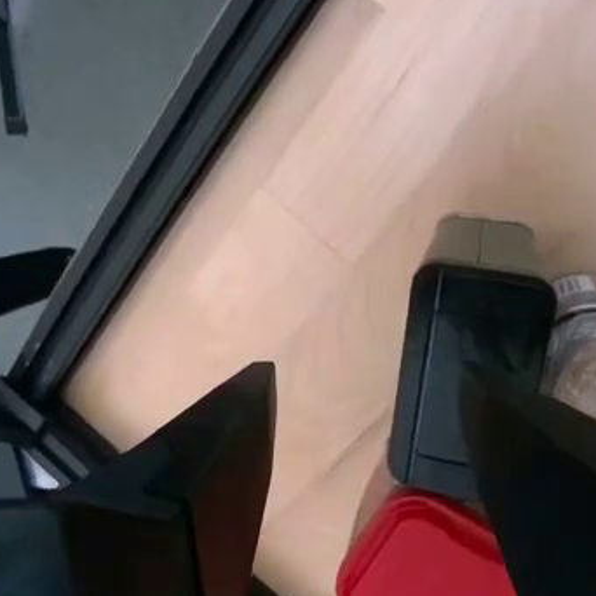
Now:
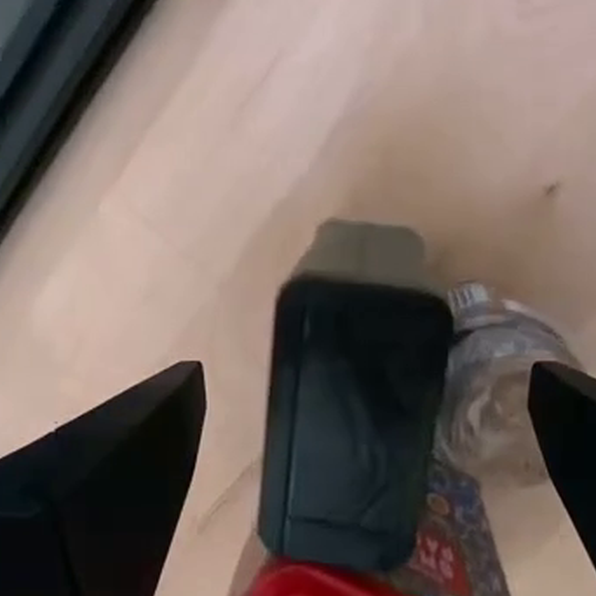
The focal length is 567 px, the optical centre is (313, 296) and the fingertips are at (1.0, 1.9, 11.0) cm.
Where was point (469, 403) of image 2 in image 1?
[571, 372]
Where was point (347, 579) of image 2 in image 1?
[455, 507]
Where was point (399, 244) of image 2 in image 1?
[513, 238]
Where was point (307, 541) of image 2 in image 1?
[427, 475]
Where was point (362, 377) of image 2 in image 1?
[481, 347]
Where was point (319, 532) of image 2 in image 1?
[438, 468]
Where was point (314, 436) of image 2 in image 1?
[438, 390]
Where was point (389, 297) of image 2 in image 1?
[504, 282]
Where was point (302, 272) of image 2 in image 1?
[429, 259]
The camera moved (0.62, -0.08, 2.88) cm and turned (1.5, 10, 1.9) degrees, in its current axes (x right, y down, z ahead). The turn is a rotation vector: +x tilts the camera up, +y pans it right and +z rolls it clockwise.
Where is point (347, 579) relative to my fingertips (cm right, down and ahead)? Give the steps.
In image 1: (455, 507)
Lens distortion: small
Corrected for the turn = (455, 507) rotated by (-1.5, -10, -1.9) degrees = (361, 515)
Shift in y = 515 - 579 = -64 px
Pixels from centre = 515 - 296 = 219 px
Depth = (focal length · move down - pixels from centre · move ahead) / shift = (567 · (-0.08) - 219 · 2.88) / (-64) = (-45.36 - 630.72) / (-64) = -676.08 / (-64) = 10.6 cm
Right of the camera = (x - centre x) · depth / focal length = (347 - 313) · 10.6 / 567 = 0.6 cm
Down from the camera = (y - centre y) · depth / focal length = (579 - 296) · 10.6 / 567 = 5.3 cm
From the fingertips = (right, down, depth) - fingertips = (0.6, 5.3, 10.6) - (1.0, 1.9, 11.0) = (-0.4, 3.4, -0.4) cm
Would closing now pinch that exact spot? no
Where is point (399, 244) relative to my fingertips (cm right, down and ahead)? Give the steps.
In image 1: (513, 238)
Lens distortion: small
Corrected for the turn = (513, 238) rotated by (-1.5, -10, -1.9) degrees = (405, 251)
Shift in y = 251 - 244 = 7 px, too small to triangulate
Depth ≈ 14.8 cm
Right of the camera = (x - centre x) · depth / focal length = (399 - 313) · 14.8 / 567 = 2.2 cm
Down from the camera = (y - centre y) · depth / focal length = (244 - 296) · 14.8 / 567 = -1.4 cm
From the fingertips = (right, down, depth) - fingertips = (2.2, -1.4, 14.8) - (1.0, 1.9, 11.0) = (1.2, -3.3, 3.8) cm
Would closing now pinch that exact spot? no
